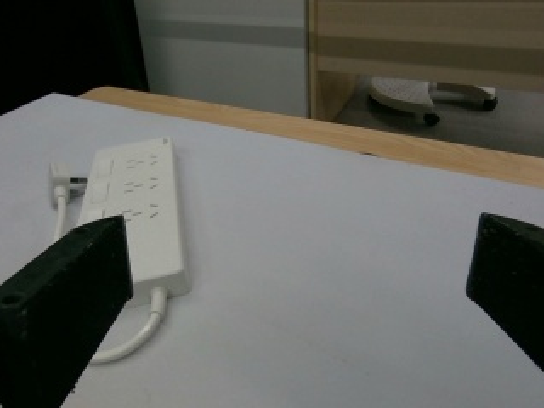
1. If you measured straight from the white power strip seen at (138, 203) to the surface at (218, 233) with a ruler, what would you get?
[A] 3.0 inches [B] 1.8 inches
A
2. If you stretched a string from the surface at (453, 107) straight to the white plug seen at (63, 177), how long would it be?
[A] 35.0 inches [B] 72.7 inches
B
3. What's the depth of the white power strip seen at (138, 203) in this frame?
[A] 8.1 inches [B] 5.2 inches [C] 19.9 inches [D] 12.7 inches
D
4. What's the length of the vector from the surface at (345, 221) to the surface at (424, 135)?
[A] 219.3 inches [B] 57.1 inches [C] 111.9 inches [D] 29.1 inches
B
5. Range to the surface at (502, 96)?
[A] 203.1 inches [B] 73.0 inches [C] 338.8 inches [D] 121.7 inches
B
6. Let me check the distance from the surface at (487, 330) to the surface at (233, 374).
[A] 10.1 inches [B] 16.3 inches [C] 3.9 inches [D] 6.3 inches
D
7. What depth would a depth sensor at the camera report for the surface at (453, 107)?
[A] 39.1 inches [B] 70.5 inches [C] 12.0 inches [D] 21.7 inches
B
